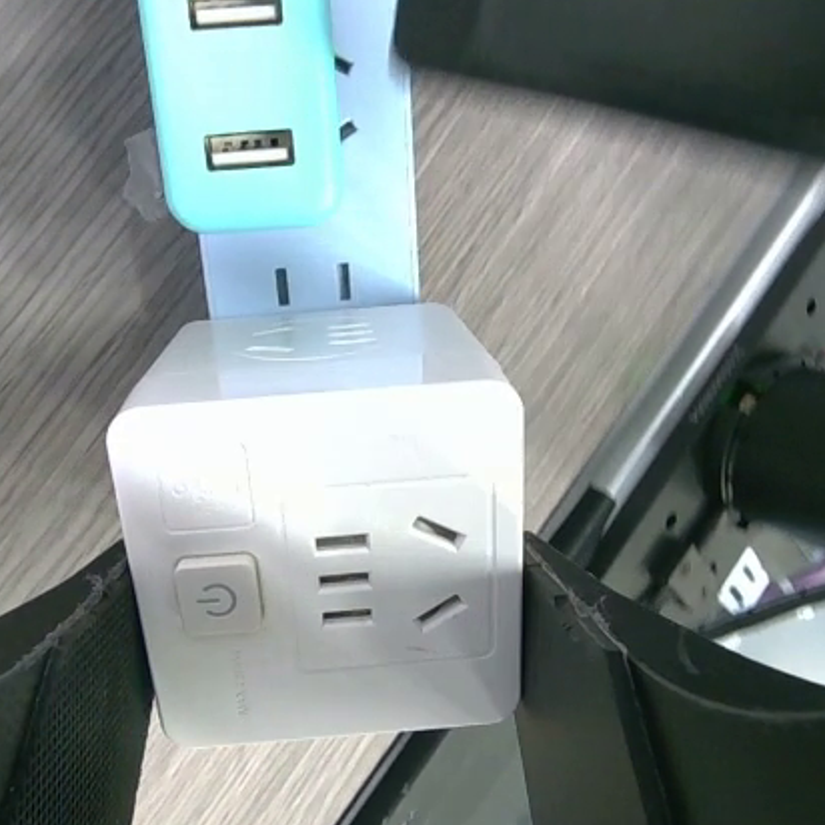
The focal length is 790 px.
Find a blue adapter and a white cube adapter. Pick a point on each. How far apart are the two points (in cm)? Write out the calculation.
Blue adapter: pixel (239, 43), depth ≈ 11.6 cm
White cube adapter: pixel (319, 465), depth ≈ 11.0 cm
Gap in the image plane ≈ 6.4 cm
Depth gap = 11.6 - 11.0 = 0.6 cm
Distance = sqrt(gap in the image plane^2 + depth gap^2) = sqrt(6.4^2 + 0.6^2) = 6.4 cm
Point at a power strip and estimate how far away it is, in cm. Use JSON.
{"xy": [353, 259], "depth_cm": 15.7}
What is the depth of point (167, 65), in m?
0.117
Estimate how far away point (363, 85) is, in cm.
14.6
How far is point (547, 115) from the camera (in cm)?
22.2
